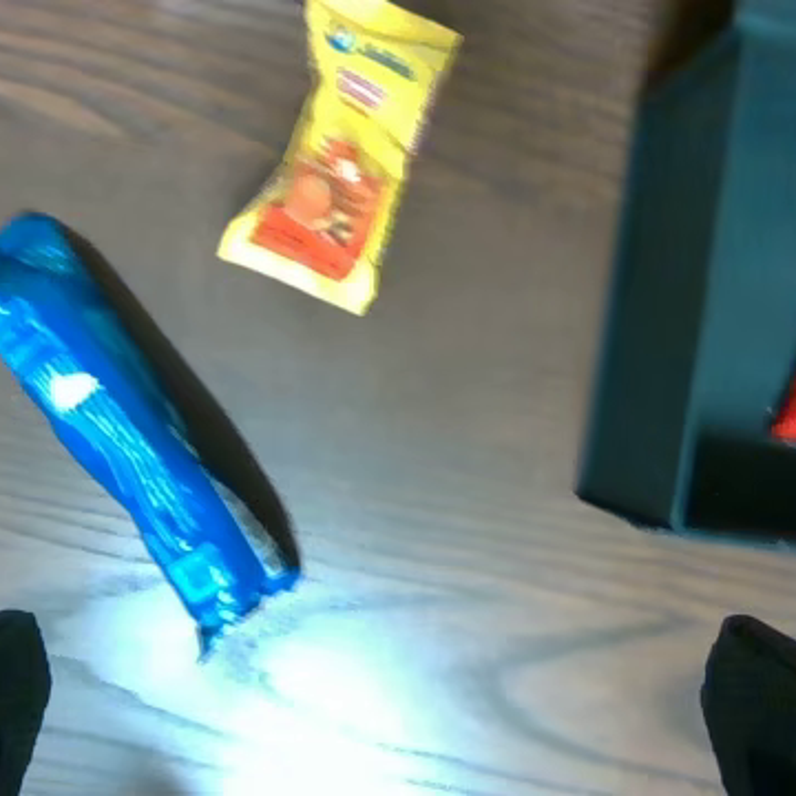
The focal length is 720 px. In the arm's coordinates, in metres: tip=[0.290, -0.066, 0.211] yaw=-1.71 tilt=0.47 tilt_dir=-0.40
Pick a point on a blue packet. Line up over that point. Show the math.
Blue packet: at (23, 288)
Going straight down, the gripper lands at: (302, 474)
Gap right in the picture: about -0.105 m
Gap up in the picture: about 0.073 m
Picture right, in the arm's axes = (cos(yaw), sin(yaw)) = (cos(-1.71), sin(-1.71)) = (-0.139, -0.990)
Picture up, in the arm's axes = (-sin(yaw), cos(yaw)) = (0.990, -0.139)
Move = gap right * picture right + gap up * picture up = -0.105 * (-0.139, -0.990) + 0.073 * (0.990, -0.139) = (0.087, 0.094) m
Goal = tip + move = (0.290, -0.066) + (0.087, 0.094) = (0.377, 0.028) m
Length of the move = sqrt(0.087^2 + 0.094^2) = 0.128 m
Lined up already (within 0.02 m)? 0.128 >= 0.02, so no
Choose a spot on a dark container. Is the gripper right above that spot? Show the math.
Dark container: at (759, 120)
Going straight down, the gripper lands at: (302, 474)
Gap right in the picture: about 0.201 m
Gap up in the picture: about 0.159 m
Picture right, in the arm's axes = (cos(yaw), sin(yaw)) = (cos(-1.71), sin(-1.71)) = (-0.139, -0.990)
Picture up, in the arm's axes = (-sin(yaw), cos(yaw)) = (0.990, -0.139)
Move = gap right * picture right + gap up * picture up = 0.201 * (-0.139, -0.990) + 0.159 * (0.990, -0.139) = (0.129, -0.221) m
Goal = tip + move = (0.290, -0.066) + (0.129, -0.221) = (0.419, -0.287) m
Length of the move = sqrt(0.129^2 + (-0.221)^2) = 0.256 m
Lined up (within 0.02 m)? 0.256 >= 0.02, so no
